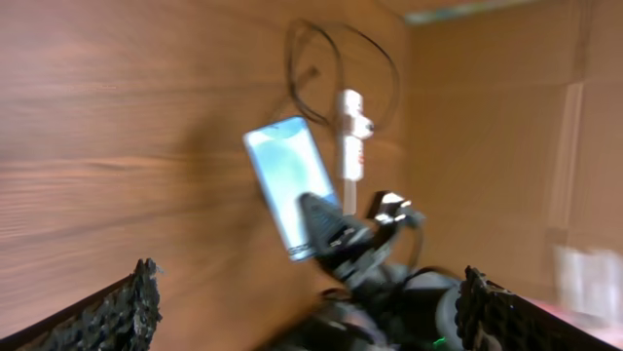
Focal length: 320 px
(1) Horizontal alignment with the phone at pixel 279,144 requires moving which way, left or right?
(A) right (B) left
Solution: B
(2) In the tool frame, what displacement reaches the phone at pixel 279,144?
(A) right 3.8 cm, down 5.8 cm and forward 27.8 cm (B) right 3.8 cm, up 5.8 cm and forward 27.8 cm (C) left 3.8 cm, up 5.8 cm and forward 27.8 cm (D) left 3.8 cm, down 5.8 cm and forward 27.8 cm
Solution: D
